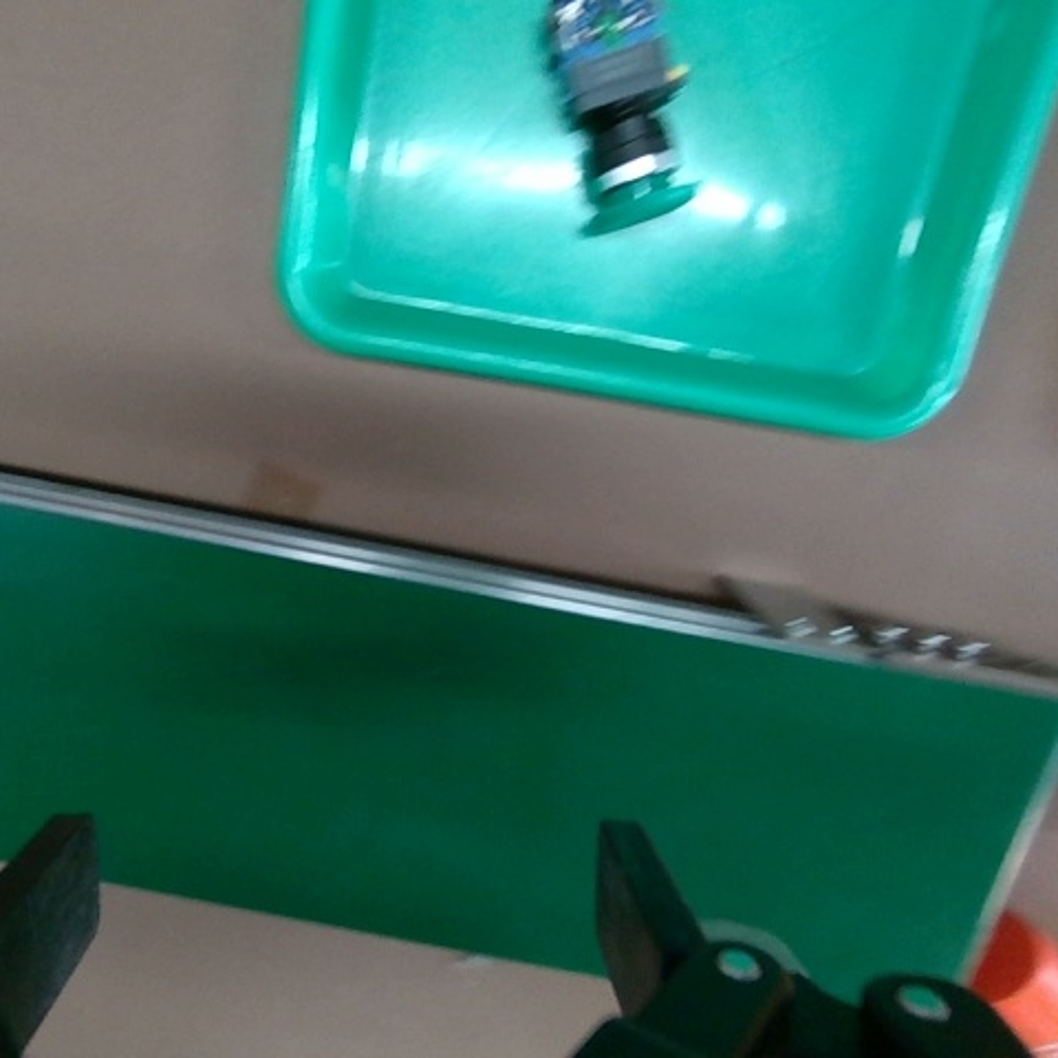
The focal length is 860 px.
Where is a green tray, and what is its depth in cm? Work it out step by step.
Pixel: (858, 142)
Edge pixels: (285, 219), (1015, 219)
Size in the image = 1015 - 285 = 730 px
Physical size ≈ 25.6 cm
Depth = focal length * physical size / size in the image = 860 * 25.6 / 730 = 30.2 cm
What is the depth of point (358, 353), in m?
0.32
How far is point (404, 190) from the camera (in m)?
0.33
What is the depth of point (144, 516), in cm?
30.3
